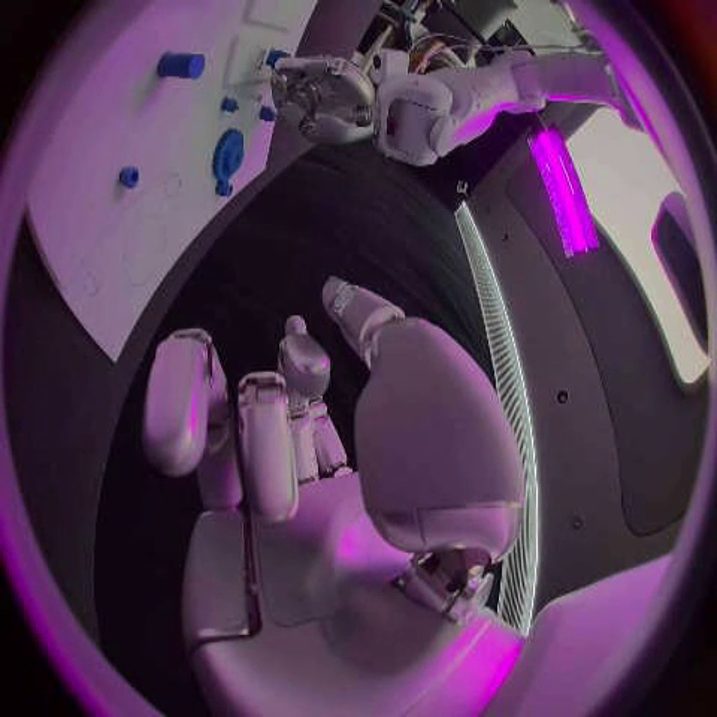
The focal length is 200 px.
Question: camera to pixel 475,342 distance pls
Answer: 1.29 metres

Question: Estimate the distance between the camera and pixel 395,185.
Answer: 1.50 metres

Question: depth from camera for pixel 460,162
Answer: 1.89 metres

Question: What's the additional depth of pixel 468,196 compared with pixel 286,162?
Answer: 1.71 metres

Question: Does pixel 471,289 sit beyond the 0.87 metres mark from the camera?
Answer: yes

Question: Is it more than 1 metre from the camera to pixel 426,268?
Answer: yes

